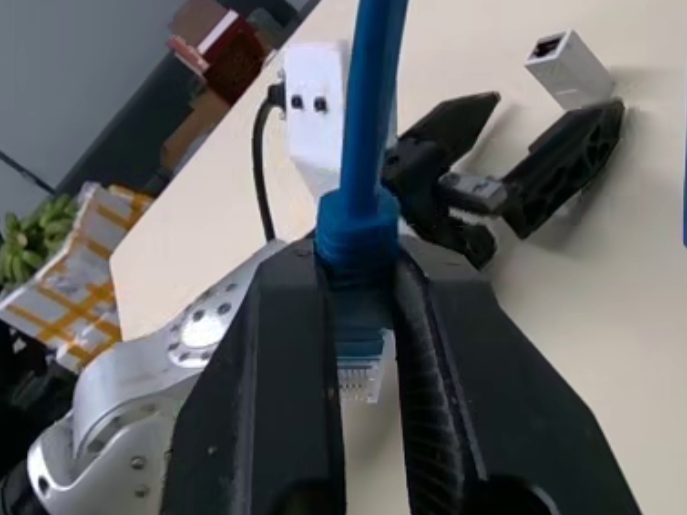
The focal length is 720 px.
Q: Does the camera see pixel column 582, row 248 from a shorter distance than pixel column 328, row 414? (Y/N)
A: N
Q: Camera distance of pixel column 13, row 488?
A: About 0.259 m
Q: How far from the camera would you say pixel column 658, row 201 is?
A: About 0.276 m
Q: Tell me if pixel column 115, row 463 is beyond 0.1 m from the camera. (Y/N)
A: Y
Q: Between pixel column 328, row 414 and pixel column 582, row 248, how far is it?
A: About 0.244 m
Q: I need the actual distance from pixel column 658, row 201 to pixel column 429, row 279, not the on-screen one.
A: About 0.224 m
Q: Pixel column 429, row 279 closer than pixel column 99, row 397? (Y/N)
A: Y
